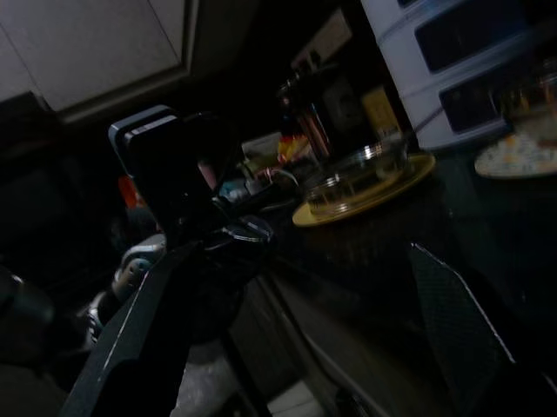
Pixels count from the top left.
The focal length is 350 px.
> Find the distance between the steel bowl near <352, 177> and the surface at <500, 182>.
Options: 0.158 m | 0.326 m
0.158 m
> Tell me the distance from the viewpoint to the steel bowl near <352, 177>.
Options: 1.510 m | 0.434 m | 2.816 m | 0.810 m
0.434 m
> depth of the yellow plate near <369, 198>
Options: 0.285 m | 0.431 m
0.431 m
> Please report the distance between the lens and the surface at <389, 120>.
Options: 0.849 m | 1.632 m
0.849 m
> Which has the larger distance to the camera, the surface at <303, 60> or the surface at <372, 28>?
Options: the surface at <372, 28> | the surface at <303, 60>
the surface at <303, 60>
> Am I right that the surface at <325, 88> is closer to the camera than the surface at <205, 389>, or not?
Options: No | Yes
Yes
